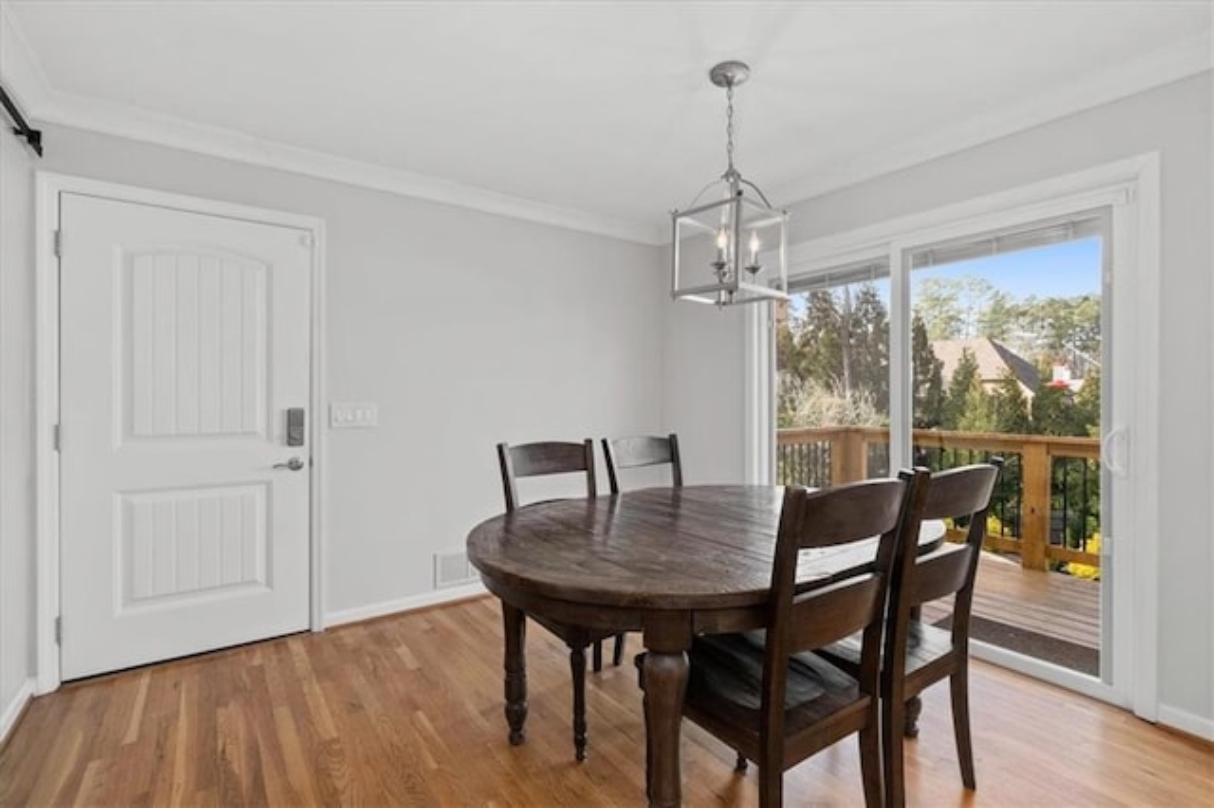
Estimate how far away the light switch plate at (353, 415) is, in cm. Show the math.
Endpoints: (329, 415), (378, 415)
Physical span ≈ 25.7 cm
Span in the image = 378 − 329 = 49 px
Focal length ≈ 600 px
Distance = focal length × physical span / span in the image = 600 × 25.7 / 49 = 314.7 cm
